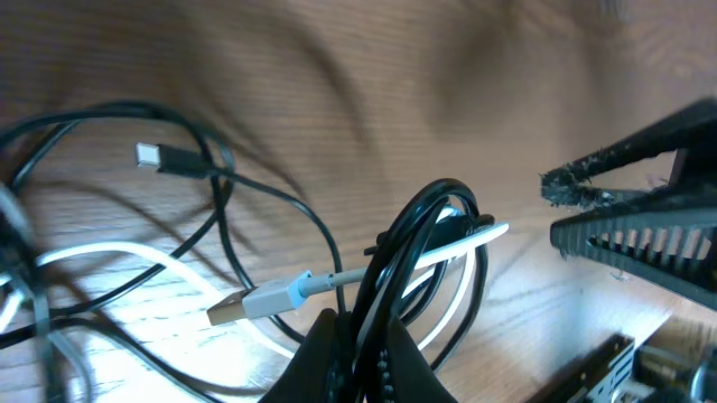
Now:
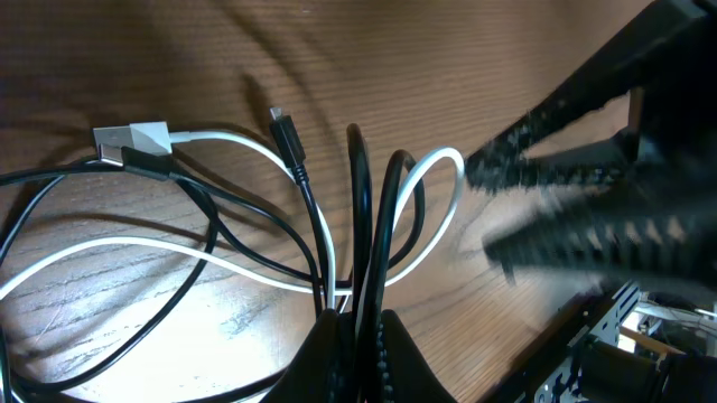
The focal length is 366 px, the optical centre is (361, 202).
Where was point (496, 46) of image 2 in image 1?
[541, 124]
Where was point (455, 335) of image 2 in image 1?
[473, 375]
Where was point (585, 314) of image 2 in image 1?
[583, 376]
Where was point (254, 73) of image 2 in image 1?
[364, 126]
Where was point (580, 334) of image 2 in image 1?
[580, 393]
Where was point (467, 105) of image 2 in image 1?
[512, 172]
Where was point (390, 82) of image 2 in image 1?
[458, 145]
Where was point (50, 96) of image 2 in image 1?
[226, 128]
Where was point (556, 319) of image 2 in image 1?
[557, 376]
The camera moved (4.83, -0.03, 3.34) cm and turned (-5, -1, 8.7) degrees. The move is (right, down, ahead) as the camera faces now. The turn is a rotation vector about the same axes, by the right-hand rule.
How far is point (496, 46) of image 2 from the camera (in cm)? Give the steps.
Same point in image 1: (541, 124)
Lens distortion: small
Without the rotation = (541, 124) rotated by (5, 1, -8.7) degrees = (537, 61)
Parallax in x = 537 - 496 = 41 px
Pixels from centre = 537 - 361 = 176 px
Depth = (focal length * move right - pixels from centre * move ahead) / parallax = (366 * 4.83 - 176 * 3.34) / 41 = (1767.78 - 587.84) / 41 = 1179.94 / 41 = 28.8 cm
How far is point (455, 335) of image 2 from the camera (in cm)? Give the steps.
Same point in image 1: (473, 375)
Lens distortion: small
Without the rotation = (473, 375) rotated by (5, 1, -8.7) degrees = (498, 320)
Parallax in x = 498 - 455 = 43 px
Pixels from centre = 498 - 361 = 137 px
Depth = (focal length * move right - pixels from centre * move ahead) / parallax = (366 * 4.83 - 137 * 3.34) / 43 = (1767.78 - 457.58) / 43 = 1310.2 / 43 = 30.5 cm
